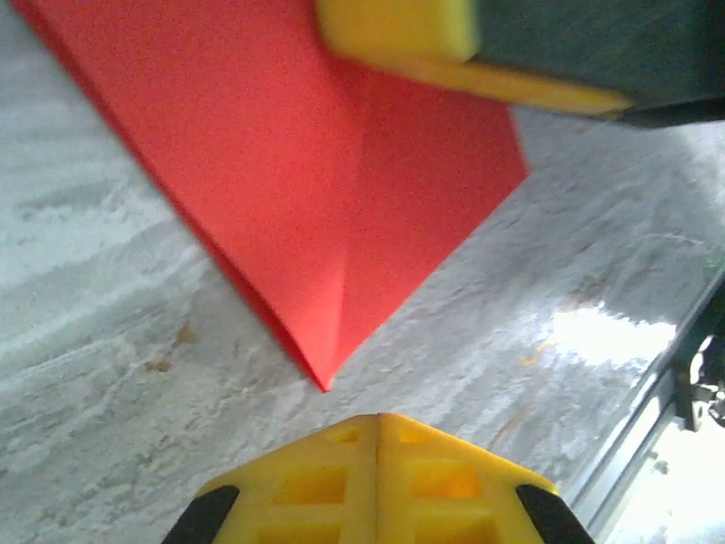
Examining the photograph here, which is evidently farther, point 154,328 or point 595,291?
point 595,291

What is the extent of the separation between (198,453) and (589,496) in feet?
0.702

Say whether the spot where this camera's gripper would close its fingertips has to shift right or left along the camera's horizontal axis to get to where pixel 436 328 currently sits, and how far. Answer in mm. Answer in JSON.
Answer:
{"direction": "right", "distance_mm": 20}

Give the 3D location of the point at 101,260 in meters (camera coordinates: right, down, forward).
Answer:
(-0.048, -0.002, 0.080)

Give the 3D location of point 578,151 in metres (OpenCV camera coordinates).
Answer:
(0.078, -0.045, 0.164)

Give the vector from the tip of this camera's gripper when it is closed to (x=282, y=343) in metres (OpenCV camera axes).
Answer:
(-0.021, -0.018, 0.012)

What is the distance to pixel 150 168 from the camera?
0.263 feet

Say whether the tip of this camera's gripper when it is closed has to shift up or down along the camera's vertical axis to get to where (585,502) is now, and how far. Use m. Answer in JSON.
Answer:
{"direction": "down", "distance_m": 0.083}

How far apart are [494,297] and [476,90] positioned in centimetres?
7.5

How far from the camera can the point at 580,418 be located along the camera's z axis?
205 millimetres

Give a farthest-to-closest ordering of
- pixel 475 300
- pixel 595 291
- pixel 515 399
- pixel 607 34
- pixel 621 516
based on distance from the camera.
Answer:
pixel 621 516 → pixel 595 291 → pixel 515 399 → pixel 475 300 → pixel 607 34

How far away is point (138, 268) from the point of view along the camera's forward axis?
84 mm

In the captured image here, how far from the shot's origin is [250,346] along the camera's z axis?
10.0cm

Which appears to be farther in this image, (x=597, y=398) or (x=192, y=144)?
(x=597, y=398)

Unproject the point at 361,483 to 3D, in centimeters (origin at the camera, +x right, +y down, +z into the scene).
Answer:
(-0.1, 3.0, 6.4)

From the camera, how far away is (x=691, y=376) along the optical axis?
0.879 feet

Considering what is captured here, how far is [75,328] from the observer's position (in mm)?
79

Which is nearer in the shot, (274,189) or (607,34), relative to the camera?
(607,34)

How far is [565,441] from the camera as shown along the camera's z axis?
200 mm

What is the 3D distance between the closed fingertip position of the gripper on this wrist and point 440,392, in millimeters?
54

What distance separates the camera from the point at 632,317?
0.218 metres

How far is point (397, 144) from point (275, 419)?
0.075 metres

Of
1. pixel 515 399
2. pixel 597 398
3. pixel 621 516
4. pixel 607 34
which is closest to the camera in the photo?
pixel 607 34

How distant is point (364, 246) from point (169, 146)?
5.0 centimetres

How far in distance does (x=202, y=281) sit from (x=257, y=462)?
3.9 centimetres

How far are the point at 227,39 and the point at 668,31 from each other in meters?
0.073

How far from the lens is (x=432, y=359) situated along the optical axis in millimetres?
137
